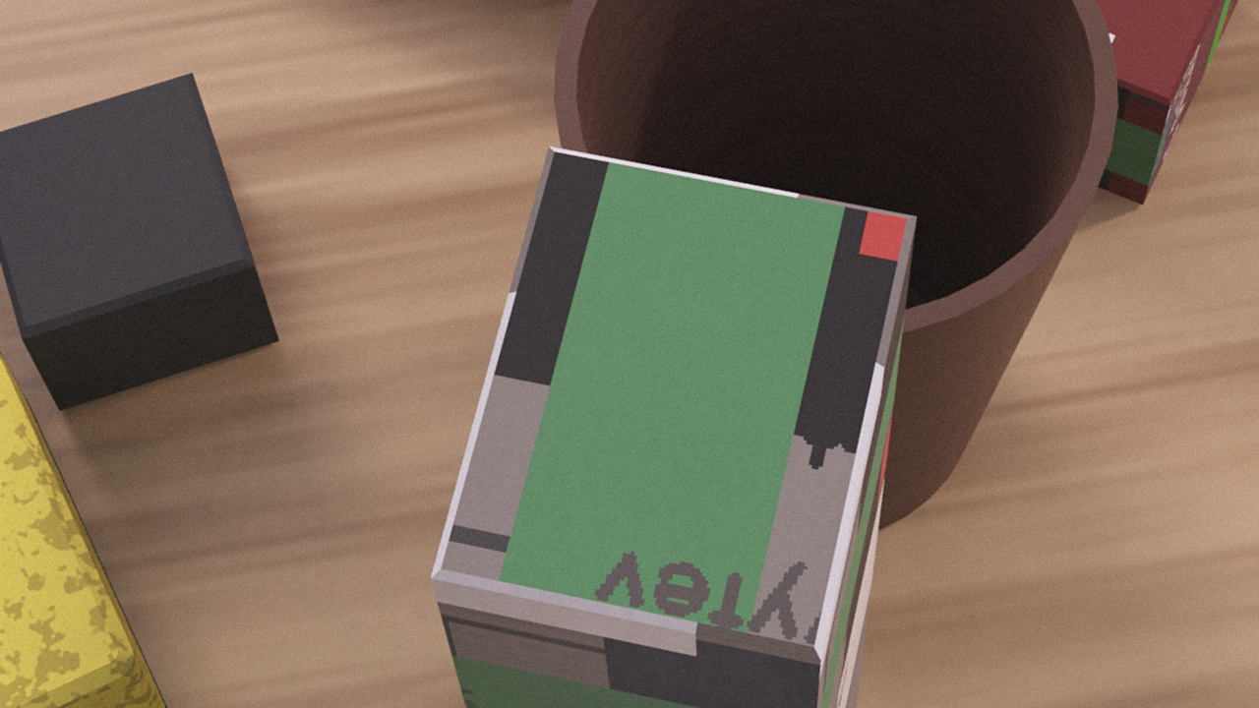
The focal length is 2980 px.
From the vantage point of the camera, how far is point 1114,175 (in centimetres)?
49.5

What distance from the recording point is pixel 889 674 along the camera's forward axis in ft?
1.536

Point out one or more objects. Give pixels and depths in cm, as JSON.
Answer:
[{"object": "block", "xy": [126, 244], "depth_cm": 46.9}]

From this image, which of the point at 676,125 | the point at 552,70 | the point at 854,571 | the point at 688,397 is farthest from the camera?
the point at 552,70

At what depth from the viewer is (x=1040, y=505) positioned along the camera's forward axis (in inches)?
18.86

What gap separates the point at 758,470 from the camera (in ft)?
0.883

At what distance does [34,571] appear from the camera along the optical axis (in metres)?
0.440

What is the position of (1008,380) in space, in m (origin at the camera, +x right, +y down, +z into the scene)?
(0.062, 0.004, 0.488)

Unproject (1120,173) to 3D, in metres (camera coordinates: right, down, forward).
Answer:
(0.082, -0.030, 0.494)

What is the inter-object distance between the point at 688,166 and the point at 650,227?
17.8 centimetres

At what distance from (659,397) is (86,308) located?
21.1 cm

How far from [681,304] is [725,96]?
6.96 inches

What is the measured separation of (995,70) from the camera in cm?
42.9

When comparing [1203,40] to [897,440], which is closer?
[897,440]

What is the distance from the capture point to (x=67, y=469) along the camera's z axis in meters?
0.487

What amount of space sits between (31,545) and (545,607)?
7.60 inches

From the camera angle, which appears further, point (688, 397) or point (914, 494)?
point (914, 494)

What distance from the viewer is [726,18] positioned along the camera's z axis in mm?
433
